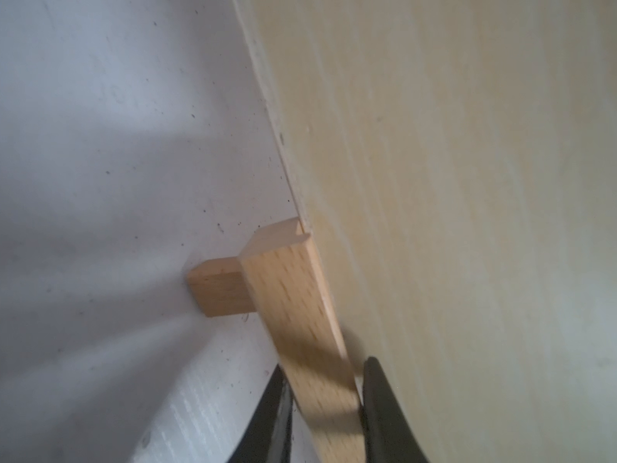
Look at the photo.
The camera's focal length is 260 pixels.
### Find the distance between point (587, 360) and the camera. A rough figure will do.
9 cm

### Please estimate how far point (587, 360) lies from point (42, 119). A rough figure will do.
19 cm

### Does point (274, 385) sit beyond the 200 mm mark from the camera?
no

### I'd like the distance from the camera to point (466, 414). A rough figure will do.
10 cm

